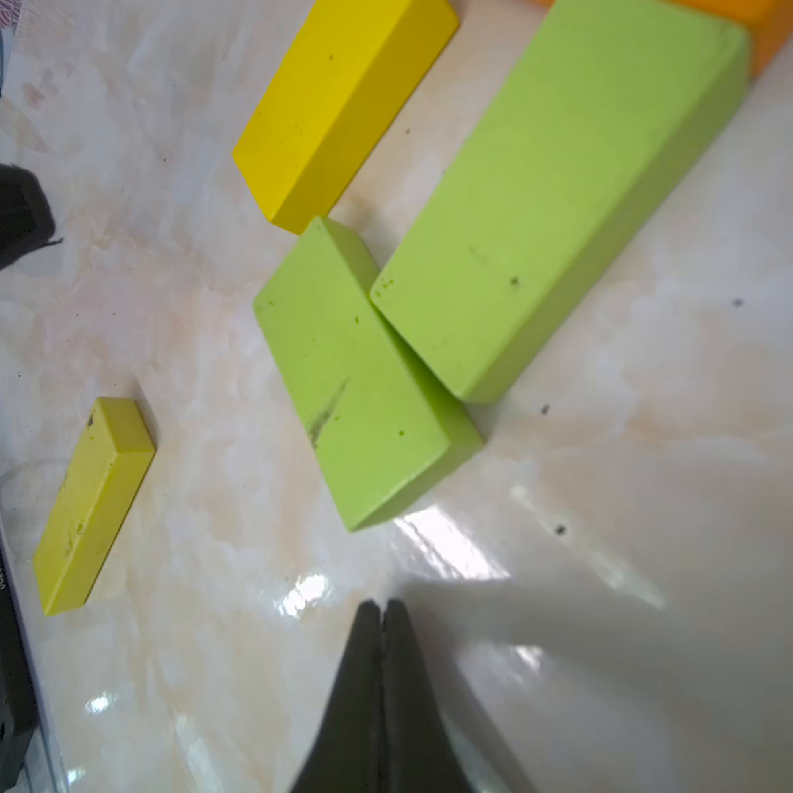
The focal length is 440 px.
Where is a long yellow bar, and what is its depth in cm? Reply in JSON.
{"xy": [94, 504], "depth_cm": 16.5}
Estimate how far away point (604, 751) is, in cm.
7.3
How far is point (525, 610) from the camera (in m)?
0.082
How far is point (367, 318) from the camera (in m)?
0.091
